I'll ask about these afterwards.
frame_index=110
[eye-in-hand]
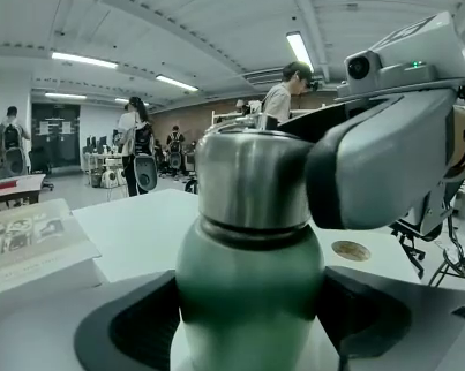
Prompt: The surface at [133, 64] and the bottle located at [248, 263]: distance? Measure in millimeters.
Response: 4814 mm.

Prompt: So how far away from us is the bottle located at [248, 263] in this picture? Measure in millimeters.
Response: 69 mm.

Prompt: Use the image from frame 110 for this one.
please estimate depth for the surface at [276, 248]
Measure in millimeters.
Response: 70 mm.

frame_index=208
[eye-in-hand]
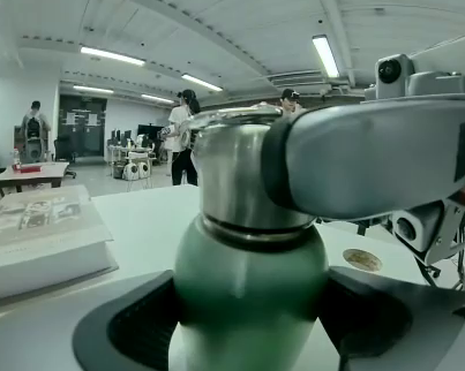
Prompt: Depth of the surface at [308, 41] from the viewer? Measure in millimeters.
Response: 2239 mm.

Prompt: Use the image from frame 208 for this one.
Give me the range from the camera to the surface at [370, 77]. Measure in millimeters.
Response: 2768 mm.

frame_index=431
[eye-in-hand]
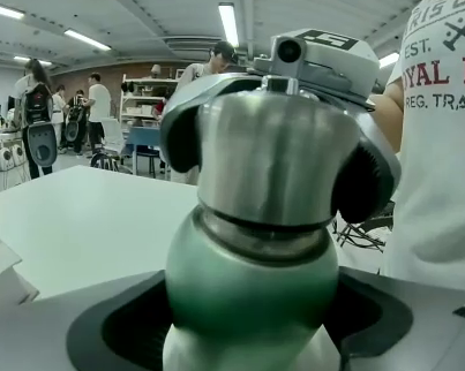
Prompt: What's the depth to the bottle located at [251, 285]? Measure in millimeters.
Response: 63 mm.

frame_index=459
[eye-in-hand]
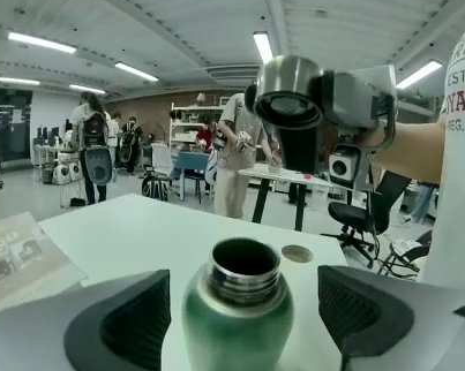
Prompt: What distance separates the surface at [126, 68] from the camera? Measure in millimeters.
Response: 3067 mm.

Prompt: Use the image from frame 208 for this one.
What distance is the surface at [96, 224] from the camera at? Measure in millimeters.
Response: 175 mm.

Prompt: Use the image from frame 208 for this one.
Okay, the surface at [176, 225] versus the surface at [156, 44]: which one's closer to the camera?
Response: The surface at [176, 225].

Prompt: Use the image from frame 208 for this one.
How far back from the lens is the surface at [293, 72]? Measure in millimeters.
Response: 3375 mm.

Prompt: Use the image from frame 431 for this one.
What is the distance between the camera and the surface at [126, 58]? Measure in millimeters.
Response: 3723 mm.

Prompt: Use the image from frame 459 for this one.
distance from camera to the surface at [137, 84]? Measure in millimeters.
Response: 4607 mm.

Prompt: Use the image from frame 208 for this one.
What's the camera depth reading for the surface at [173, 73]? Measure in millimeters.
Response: 3945 mm.

